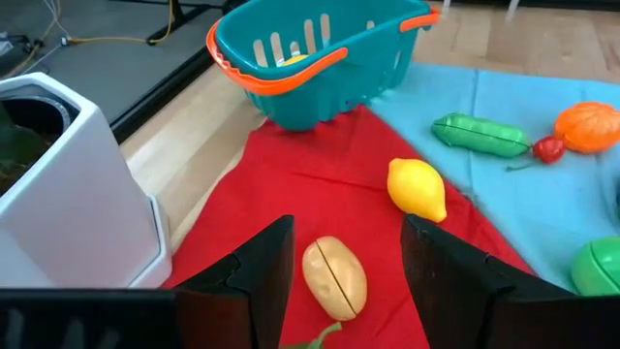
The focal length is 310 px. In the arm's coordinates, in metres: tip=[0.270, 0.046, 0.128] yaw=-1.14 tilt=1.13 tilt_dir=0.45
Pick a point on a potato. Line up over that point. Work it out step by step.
Potato: at (333, 276)
Going straight down, the gripper lands at: (336, 347)
Error right in the image ≈ -0.001 m
Error up in the image ≈ 0.031 m
Image right, in the arm's axes = (cos(yaw), sin(yaw)) = (cos(-1.14), sin(-1.14)) = (0.418, -0.909)
Image up, in the arm's axes = (-sin(yaw), cos(yaw)) = (0.909, 0.418)
Move = error right * image right + error up * image up = -0.001 * (0.418, -0.909) + 0.031 * (0.909, 0.418) = (0.028, 0.014) m
Goal = tip + move = (0.270, 0.046) + (0.028, 0.014) = (0.298, 0.060) m
Length of the move = sqrt(0.028^2 + 0.014^2) = 0.031 m
Lined up already (within 0.02 m)? 0.031 >= 0.02, so no
